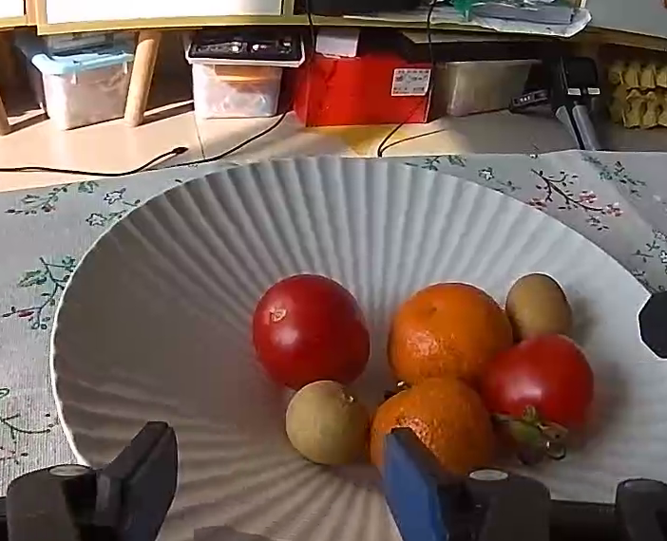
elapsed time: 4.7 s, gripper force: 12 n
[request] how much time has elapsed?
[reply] 4.7 s
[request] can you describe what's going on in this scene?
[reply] a big pale plate sits on a flowery tablecloth with some tomatoes, oranges and small brown round fruits on it. dark gripper fingers reach in from the bottom edge. behind the table there are storage bins, a box and some cables on the floor.
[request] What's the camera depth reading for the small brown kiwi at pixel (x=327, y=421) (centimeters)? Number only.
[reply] 20.1
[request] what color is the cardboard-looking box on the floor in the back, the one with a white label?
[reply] red
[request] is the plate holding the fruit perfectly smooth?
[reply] no, it's ribbed
